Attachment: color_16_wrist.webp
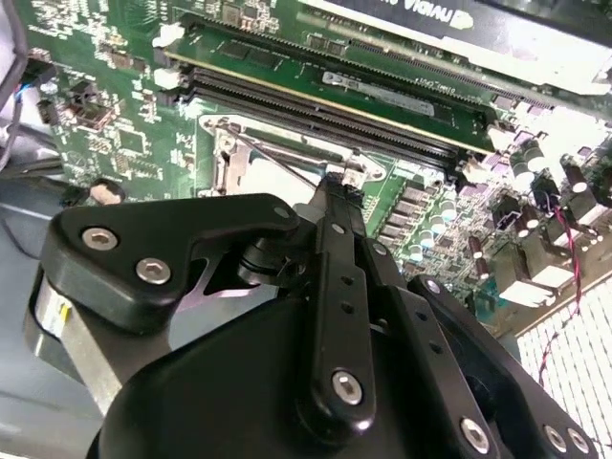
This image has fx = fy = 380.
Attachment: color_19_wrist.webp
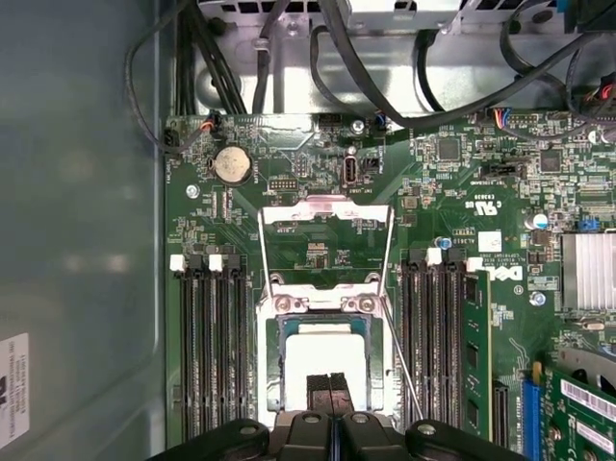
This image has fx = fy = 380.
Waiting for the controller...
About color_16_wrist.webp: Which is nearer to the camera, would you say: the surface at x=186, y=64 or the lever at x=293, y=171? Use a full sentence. When the surface at x=186, y=64 and the lever at x=293, y=171 are compared by distance to the camera, the closer is the surface at x=186, y=64.
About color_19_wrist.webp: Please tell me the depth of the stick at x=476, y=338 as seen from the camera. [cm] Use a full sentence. The z-distance from the camera to the stick at x=476, y=338 is 19.4 centimetres.
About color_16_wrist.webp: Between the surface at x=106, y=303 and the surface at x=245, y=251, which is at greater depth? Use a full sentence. Between the surface at x=106, y=303 and the surface at x=245, y=251, the greater distance from the camera belongs to the surface at x=245, y=251.
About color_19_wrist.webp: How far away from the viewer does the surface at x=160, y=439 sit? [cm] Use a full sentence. The surface at x=160, y=439 lies at roughly 21.4 centimetres from the camera.
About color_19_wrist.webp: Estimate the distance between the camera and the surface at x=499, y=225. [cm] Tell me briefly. The depth of the surface at x=499, y=225 is 21.6 centimetres.
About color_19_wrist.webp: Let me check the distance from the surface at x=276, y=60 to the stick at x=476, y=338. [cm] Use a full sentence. From the surface at x=276, y=60 to the stick at x=476, y=338 it is 19.6 centimetres.
